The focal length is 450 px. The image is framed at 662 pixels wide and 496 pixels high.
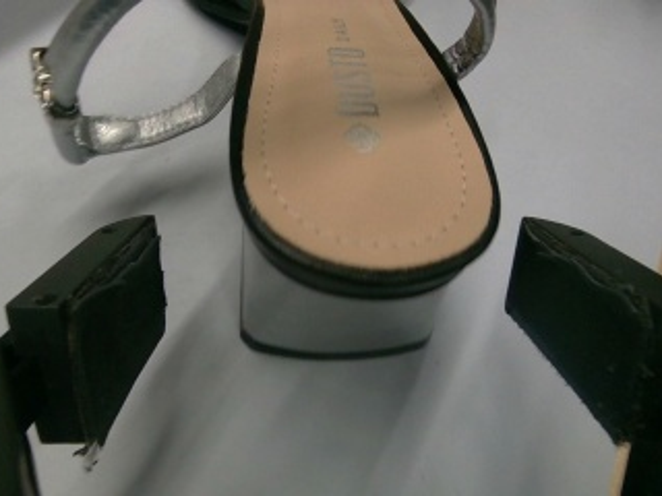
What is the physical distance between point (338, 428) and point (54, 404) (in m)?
0.067

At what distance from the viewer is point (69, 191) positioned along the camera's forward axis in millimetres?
132

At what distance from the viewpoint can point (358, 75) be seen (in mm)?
98

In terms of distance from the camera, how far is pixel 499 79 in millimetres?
183

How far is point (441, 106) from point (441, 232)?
33 millimetres

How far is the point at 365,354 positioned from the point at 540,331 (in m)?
0.047

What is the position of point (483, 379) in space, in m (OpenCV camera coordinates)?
(0.041, 0.035, 0.123)

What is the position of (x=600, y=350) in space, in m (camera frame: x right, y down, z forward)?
(0.043, 0.016, 0.074)

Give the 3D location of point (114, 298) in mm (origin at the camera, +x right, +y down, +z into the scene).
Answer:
(-36, 8, 72)

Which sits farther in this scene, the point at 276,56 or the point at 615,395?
the point at 276,56

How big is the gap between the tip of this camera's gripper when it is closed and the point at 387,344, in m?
0.027

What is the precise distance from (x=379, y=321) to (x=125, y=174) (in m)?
0.091

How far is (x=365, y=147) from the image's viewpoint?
0.284 feet

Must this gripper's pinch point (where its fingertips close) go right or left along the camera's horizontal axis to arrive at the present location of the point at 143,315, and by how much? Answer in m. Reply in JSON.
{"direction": "left", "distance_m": 0.039}

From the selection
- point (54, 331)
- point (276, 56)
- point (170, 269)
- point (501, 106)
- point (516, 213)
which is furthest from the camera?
point (501, 106)

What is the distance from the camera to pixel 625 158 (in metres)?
0.171

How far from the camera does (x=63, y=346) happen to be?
0.061 m

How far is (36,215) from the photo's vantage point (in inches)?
4.97

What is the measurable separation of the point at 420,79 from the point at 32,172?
11.7 centimetres

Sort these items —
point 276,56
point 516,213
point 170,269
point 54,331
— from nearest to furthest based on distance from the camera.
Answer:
point 54,331
point 276,56
point 170,269
point 516,213

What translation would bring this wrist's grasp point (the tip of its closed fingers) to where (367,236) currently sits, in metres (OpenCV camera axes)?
(0.002, -0.004, -0.035)

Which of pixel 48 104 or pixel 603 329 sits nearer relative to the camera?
pixel 603 329

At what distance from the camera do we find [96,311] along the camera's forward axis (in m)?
0.067

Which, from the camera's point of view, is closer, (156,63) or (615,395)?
(615,395)

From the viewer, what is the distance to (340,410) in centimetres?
11.3

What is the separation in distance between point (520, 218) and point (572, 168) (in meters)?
0.034

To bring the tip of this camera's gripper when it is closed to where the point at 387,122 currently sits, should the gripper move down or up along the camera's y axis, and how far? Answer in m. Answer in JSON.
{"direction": "up", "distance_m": 0.027}
